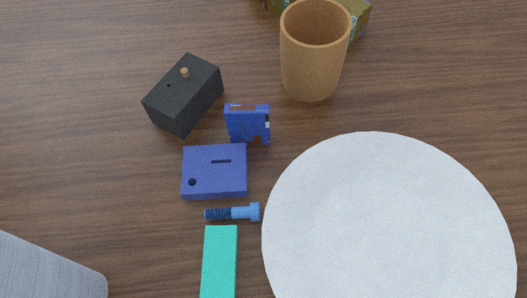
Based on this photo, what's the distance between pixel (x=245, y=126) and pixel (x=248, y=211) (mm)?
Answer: 87 mm
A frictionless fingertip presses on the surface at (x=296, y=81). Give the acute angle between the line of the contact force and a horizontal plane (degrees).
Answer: 3°
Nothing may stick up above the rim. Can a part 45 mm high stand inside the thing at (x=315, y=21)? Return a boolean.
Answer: true
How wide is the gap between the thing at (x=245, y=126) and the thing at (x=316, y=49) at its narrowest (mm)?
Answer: 56 mm
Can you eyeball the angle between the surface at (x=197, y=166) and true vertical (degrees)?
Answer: 90°
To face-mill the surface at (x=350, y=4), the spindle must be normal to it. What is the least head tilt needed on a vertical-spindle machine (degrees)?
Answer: 0°
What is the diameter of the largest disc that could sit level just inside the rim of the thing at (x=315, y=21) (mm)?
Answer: 66 mm
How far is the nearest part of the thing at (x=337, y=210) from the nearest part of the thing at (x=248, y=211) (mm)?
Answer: 8 mm
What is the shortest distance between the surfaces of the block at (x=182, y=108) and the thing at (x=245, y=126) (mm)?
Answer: 44 mm
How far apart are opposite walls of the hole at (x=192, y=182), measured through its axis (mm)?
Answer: 9 mm
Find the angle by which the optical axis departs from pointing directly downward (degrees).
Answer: 29°
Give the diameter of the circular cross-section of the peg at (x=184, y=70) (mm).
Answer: 8 mm
